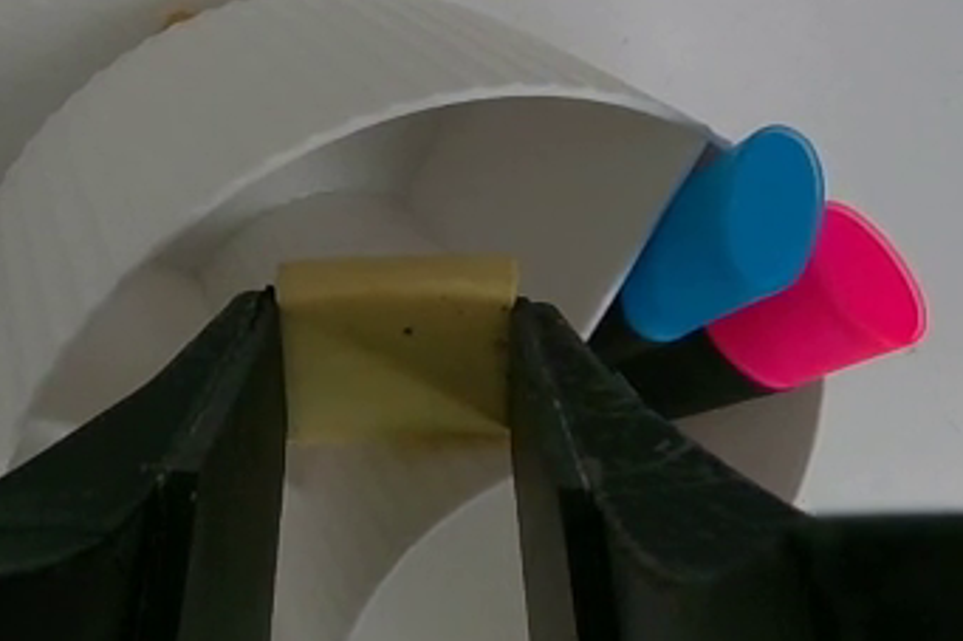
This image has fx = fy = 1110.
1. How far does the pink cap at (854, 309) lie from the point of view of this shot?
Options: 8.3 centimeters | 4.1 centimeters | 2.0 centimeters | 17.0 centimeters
17.0 centimeters
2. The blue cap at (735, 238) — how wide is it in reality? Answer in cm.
2.0 centimeters.
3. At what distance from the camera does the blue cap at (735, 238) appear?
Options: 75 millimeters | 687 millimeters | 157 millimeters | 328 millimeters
157 millimeters
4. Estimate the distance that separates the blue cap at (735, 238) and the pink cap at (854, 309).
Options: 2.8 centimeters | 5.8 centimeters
2.8 centimeters
